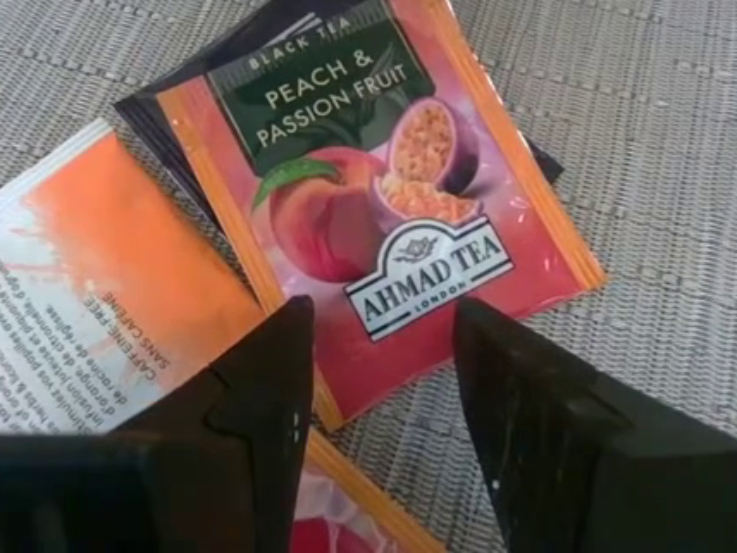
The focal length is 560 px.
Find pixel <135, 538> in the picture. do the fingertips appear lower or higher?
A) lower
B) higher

B

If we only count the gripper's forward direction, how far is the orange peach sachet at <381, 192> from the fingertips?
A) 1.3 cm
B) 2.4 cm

A

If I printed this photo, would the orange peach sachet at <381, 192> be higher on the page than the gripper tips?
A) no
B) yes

B

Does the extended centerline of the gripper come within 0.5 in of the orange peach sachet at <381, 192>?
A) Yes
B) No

B

